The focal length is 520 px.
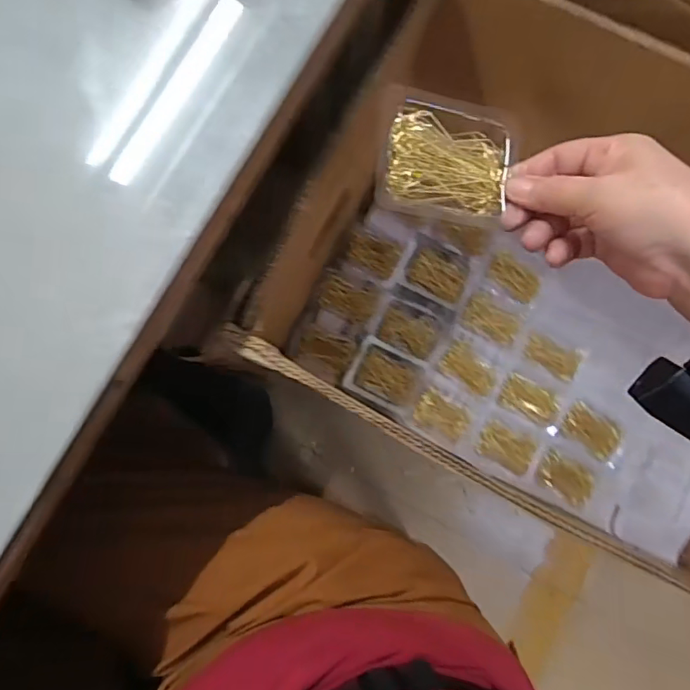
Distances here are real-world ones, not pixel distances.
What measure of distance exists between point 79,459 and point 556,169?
31.6 cm

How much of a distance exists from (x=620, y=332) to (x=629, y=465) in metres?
0.177

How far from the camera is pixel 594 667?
3.315 feet

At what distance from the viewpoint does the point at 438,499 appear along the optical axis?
101.1cm

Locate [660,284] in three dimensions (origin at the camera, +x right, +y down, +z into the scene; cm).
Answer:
(16.5, -3.1, 27.0)

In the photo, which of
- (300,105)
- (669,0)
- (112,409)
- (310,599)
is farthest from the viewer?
(669,0)

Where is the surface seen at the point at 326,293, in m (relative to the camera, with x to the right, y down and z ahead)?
(-0.025, -0.069, 0.694)

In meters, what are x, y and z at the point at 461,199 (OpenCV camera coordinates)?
(0.070, -0.088, 0.311)

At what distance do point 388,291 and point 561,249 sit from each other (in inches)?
15.30

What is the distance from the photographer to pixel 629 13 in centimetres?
82.6

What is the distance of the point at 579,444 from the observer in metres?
0.664

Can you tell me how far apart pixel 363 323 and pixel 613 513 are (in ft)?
1.336

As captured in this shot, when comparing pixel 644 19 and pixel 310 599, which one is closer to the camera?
pixel 310 599

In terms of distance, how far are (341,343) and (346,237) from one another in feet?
0.471

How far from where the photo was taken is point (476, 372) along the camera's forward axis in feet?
2.211

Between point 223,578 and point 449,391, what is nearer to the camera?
point 223,578

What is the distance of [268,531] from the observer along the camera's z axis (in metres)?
0.424

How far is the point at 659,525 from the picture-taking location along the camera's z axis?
0.668 m

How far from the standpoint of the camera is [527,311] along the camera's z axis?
0.672 m

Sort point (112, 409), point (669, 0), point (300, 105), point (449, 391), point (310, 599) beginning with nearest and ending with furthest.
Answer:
point (112, 409)
point (300, 105)
point (310, 599)
point (449, 391)
point (669, 0)

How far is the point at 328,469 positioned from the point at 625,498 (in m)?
0.527

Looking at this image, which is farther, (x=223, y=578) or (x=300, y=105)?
(x=223, y=578)

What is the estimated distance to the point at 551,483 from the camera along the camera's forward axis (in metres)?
0.651
